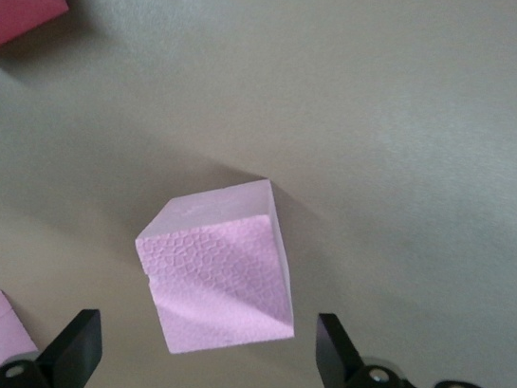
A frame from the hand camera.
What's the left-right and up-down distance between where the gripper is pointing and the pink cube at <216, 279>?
The offset is 0.003 m right and 0.025 m up.
